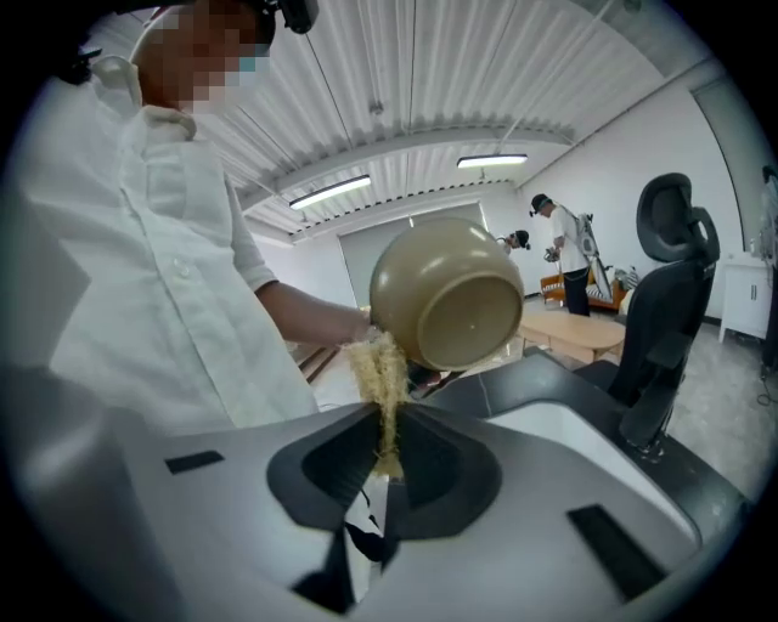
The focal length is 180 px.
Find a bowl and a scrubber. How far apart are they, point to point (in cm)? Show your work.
Bowl: at (452, 301), depth ≈ 8.7 cm
Scrubber: at (382, 371), depth ≈ 9.7 cm
Offset in the image plane ≈ 5.1 cm
Depth offset = 9.7 - 8.7 = 1.0 cm
Straight-line distance = √(offset in the image plane² + depth offset²) = √(5.1² + 1.0²) = 5.2 cm
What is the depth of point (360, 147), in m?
1.835
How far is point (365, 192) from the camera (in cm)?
309.9
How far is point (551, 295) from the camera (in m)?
2.839
